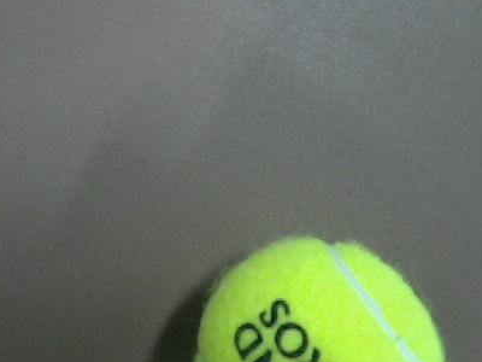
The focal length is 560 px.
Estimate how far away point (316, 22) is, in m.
0.20
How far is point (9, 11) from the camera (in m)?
0.19
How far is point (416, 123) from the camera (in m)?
0.20
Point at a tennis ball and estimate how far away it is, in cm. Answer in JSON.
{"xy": [313, 328], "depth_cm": 13.5}
